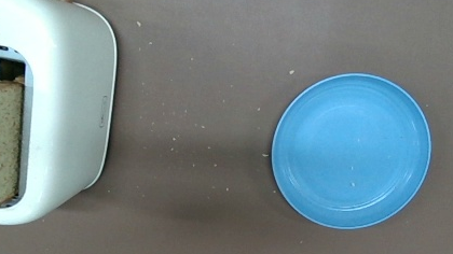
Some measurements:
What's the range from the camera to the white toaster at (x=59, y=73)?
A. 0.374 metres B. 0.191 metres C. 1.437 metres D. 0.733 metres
A. 0.374 metres
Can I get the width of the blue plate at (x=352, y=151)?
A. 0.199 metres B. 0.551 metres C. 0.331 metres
A. 0.199 metres
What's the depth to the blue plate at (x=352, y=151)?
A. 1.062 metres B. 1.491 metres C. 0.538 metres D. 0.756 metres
C. 0.538 metres
